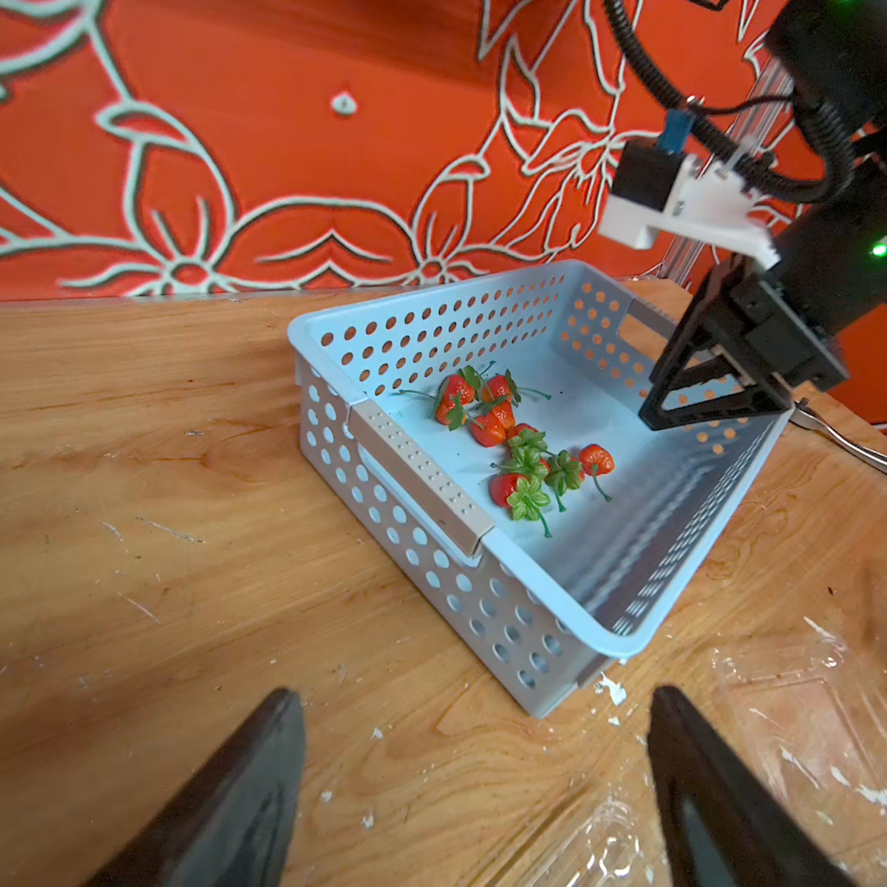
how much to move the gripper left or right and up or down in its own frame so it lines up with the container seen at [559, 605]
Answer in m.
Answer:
right by 0.030 m, down by 0.043 m
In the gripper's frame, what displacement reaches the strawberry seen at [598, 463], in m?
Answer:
right by 0.088 m, down by 0.093 m, forward by 0.244 m
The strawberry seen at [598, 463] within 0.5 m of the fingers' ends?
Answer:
yes
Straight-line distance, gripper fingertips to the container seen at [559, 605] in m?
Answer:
approximately 0.086 m
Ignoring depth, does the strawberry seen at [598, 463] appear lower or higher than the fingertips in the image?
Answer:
higher
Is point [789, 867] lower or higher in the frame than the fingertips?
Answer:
lower
